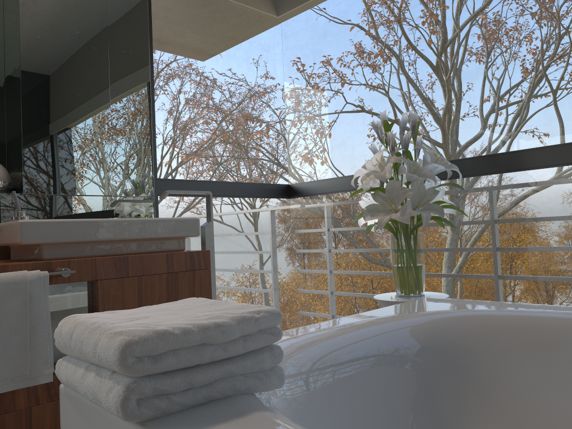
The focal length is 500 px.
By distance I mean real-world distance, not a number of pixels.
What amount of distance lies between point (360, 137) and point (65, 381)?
466cm

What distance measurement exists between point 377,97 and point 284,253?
2.06m

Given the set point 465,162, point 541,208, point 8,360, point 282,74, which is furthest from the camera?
point 282,74

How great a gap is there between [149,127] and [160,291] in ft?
3.08

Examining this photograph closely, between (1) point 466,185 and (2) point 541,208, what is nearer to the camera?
(2) point 541,208

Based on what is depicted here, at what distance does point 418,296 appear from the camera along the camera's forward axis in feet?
6.59

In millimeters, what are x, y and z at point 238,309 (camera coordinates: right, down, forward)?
(-86, 181, 894)

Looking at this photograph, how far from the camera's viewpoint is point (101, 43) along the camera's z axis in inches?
93.4

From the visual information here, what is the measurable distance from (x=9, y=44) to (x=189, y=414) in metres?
2.14

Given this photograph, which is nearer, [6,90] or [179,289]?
[179,289]

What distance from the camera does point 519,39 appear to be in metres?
17.5

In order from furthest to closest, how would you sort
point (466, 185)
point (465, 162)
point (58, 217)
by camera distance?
point (466, 185) > point (465, 162) > point (58, 217)

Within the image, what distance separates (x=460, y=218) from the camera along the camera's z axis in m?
15.0

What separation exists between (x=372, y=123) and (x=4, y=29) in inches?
69.0

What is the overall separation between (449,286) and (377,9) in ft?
35.9

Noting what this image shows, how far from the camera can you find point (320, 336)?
1262 mm

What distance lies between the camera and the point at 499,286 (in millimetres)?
5649

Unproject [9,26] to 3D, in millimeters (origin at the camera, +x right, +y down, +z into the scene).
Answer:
(-1245, -825, 2233)

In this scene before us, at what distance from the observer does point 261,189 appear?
3066mm

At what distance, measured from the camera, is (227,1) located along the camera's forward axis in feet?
27.4

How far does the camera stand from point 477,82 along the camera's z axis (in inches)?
170

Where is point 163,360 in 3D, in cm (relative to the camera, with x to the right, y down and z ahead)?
(-18, 22, 73)

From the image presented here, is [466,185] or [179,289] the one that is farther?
[466,185]
